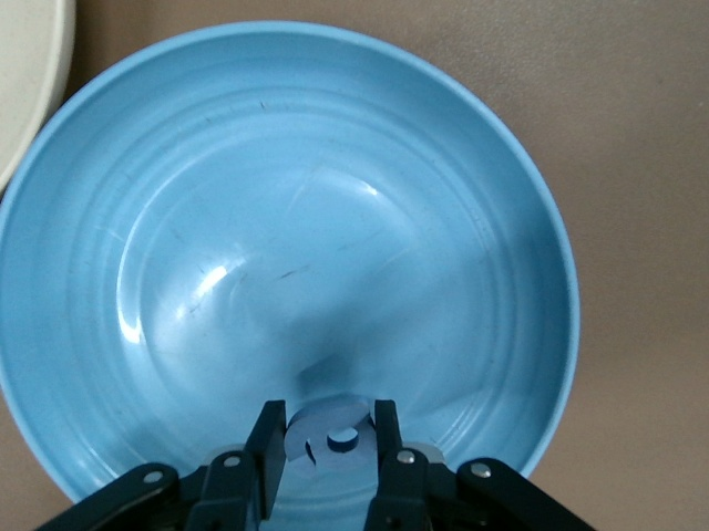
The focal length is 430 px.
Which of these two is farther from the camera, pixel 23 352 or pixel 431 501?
pixel 23 352

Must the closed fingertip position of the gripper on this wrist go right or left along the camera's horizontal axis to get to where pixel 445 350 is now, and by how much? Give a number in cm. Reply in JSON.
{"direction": "right", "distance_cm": 4.5}

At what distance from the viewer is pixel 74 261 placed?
158 millimetres

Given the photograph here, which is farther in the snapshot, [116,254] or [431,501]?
[116,254]

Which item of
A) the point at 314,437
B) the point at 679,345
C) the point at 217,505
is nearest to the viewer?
the point at 217,505

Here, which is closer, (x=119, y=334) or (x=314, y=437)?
(x=314, y=437)

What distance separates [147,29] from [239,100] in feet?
0.15

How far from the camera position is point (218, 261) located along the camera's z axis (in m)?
0.16

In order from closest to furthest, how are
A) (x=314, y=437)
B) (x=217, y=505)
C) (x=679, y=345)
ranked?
1. (x=217, y=505)
2. (x=314, y=437)
3. (x=679, y=345)

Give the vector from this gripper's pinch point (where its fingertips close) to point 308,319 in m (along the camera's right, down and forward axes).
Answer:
(-0.008, -0.040, 0.003)

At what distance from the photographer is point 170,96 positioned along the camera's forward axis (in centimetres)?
14.0

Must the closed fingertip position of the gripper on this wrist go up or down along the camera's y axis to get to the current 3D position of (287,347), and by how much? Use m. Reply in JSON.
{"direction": "up", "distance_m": 0.028}

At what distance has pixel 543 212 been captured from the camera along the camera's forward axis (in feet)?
0.45

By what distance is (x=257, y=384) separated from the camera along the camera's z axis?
172 mm

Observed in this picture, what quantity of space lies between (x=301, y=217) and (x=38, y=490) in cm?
17.1

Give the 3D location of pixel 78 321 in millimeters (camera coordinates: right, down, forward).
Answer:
(-107, 21, 163)

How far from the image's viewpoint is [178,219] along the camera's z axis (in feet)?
0.53

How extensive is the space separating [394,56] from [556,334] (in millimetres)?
103

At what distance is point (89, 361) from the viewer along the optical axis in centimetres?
16.7

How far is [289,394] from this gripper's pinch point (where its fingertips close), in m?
0.02

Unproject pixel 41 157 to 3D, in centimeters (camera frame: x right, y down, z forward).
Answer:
(-10.0, -3.5, 13.5)

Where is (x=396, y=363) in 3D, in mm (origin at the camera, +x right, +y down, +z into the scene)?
(15, 37, 167)

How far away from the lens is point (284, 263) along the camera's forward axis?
163mm

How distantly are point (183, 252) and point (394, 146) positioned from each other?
0.291 feet

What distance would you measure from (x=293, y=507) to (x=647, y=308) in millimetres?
164

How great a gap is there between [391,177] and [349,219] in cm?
2.2

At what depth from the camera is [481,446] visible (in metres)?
0.16
